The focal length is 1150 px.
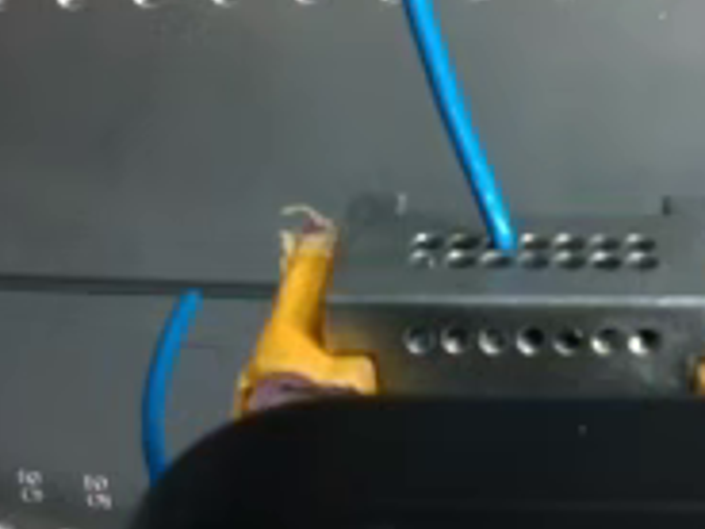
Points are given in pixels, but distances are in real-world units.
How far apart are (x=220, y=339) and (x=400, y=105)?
77 mm

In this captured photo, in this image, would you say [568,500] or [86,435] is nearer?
[568,500]

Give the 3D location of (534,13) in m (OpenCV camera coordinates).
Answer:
(0.040, -0.056, 0.251)

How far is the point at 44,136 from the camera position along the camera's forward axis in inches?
12.63

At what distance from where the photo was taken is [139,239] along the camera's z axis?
1.033ft

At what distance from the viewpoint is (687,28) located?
0.235 metres

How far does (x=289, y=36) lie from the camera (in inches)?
11.23

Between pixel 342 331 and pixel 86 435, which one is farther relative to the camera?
pixel 86 435

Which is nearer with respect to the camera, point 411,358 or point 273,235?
point 411,358

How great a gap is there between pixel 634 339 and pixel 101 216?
22.5 cm

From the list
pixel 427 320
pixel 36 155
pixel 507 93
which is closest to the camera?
pixel 427 320

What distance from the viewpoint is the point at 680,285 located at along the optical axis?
11.4 cm

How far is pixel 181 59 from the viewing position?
0.981 feet

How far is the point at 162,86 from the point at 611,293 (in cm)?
20.8

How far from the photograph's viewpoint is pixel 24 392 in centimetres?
33.7

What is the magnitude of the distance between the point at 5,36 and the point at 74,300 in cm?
7.1

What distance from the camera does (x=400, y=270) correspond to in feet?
0.402

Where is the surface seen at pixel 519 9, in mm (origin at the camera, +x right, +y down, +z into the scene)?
(37, -57, 253)

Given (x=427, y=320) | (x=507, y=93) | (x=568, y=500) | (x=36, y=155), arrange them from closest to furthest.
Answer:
(x=568, y=500), (x=427, y=320), (x=507, y=93), (x=36, y=155)

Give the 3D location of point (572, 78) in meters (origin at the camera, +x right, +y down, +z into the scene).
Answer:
(0.048, -0.041, 0.248)

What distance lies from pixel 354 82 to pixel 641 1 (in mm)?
75

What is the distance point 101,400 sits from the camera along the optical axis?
1.073 feet
